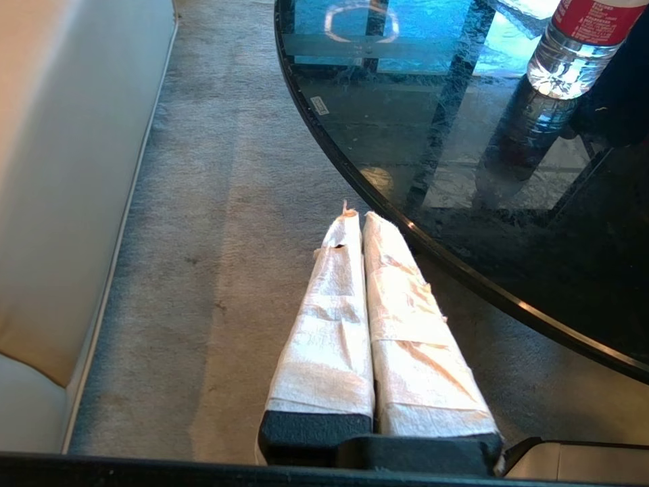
Can you measure the surface at (38,24) to the surface at (420,143) (centimeters)? Roughly 42.9 centimetres.
need distance the surface at (61,434) to the surface at (104,404)
Give it in centimeters. Estimated: 17.7 centimetres.
what depth is the surface at (420,143) at
Give it in centimeters. Roughly 39.5 centimetres from the viewpoint.
Depth to the surface at (203,326), please. Give it in centimeters. It's about 74.0 centimetres away.
